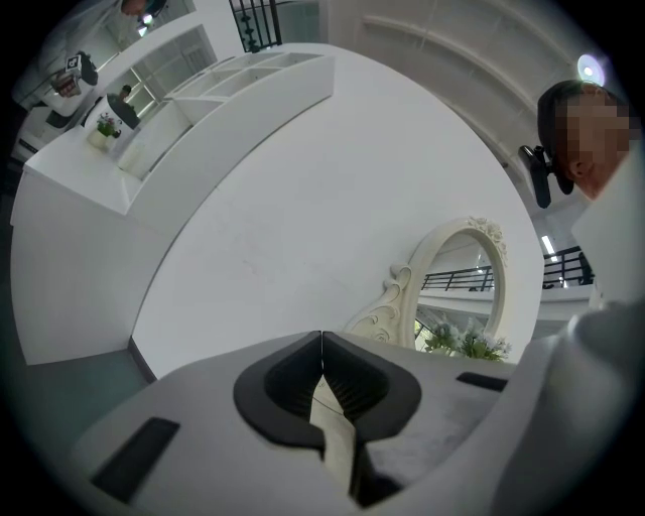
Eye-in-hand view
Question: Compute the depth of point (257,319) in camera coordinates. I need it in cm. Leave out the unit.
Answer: 43.7

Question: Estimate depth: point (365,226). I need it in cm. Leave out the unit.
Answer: 49.0

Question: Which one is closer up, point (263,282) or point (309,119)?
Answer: point (263,282)

